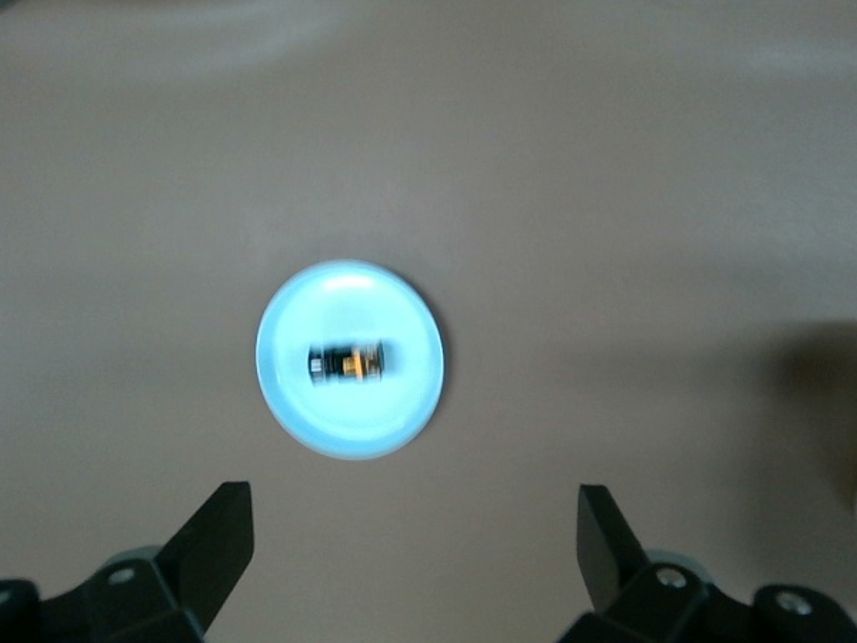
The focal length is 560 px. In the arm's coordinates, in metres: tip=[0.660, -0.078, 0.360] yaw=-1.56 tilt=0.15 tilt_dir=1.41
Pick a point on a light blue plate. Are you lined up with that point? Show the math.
Light blue plate: pixel (346, 300)
Spot straight below the gripper: (495, 348)
Error right in the picture ~ -0.139 m
Error up in the picture ~ 0.048 m
Picture right, in the arm's axes = (cos(yaw), sin(yaw)) = (cos(-1.56), sin(-1.56)) = (0.011, -1.000)
Picture up, in the arm's axes = (-sin(yaw), cos(yaw)) = (1.000, 0.011)
Move = error right * picture right + error up * picture up = -0.139 * (0.011, -1.000) + 0.048 * (1.000, 0.011) = (0.046, 0.140) m
Target = tip + move = (0.660, -0.078) + (0.046, 0.140) = (0.706, 0.062) m
Length of the move = sqrt(0.046**2 + 0.140**2) = 0.147 m
Lined up (within 0.02 m)? 0.147 >= 0.02, so no
